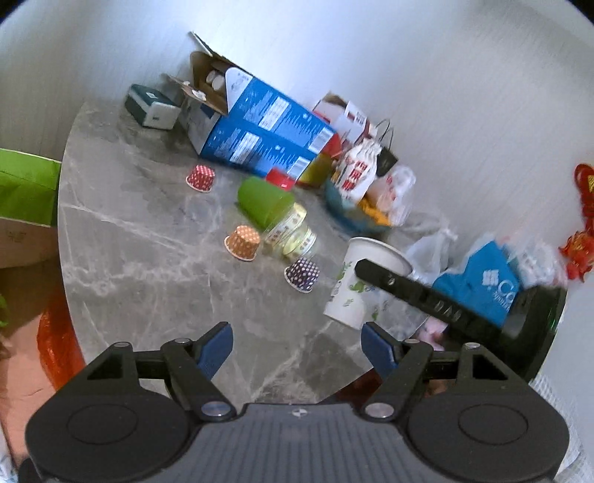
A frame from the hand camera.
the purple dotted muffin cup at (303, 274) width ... 4.6 centimeters
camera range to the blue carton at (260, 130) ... 57.4 centimeters
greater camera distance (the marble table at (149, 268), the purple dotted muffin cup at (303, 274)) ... the purple dotted muffin cup
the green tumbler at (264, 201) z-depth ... 44.9 centimeters
